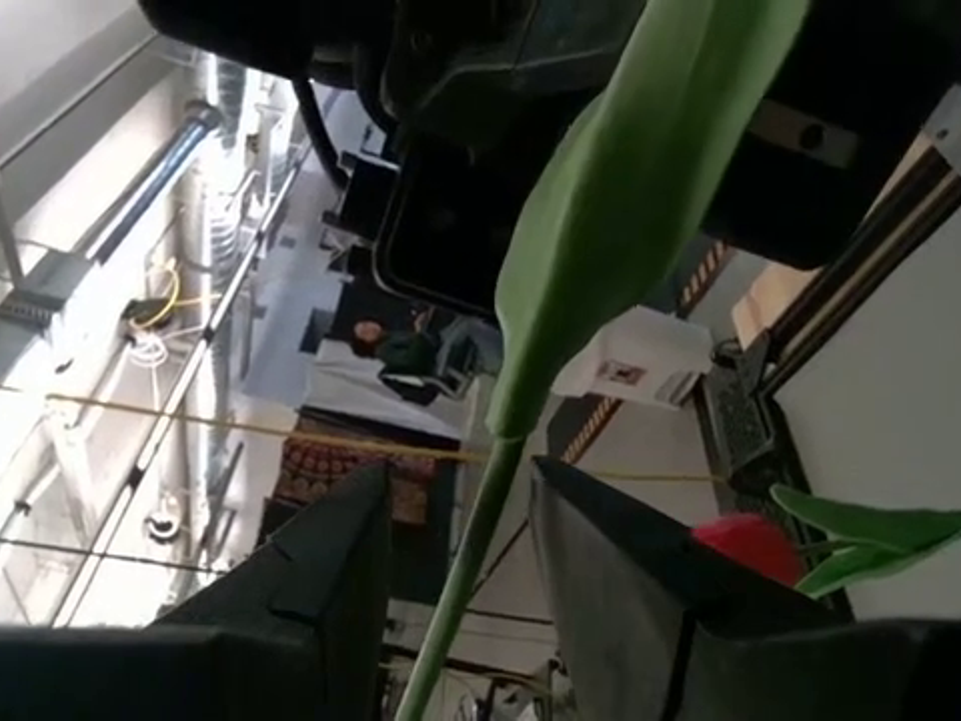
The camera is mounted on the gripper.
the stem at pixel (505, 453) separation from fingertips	1 centimetre
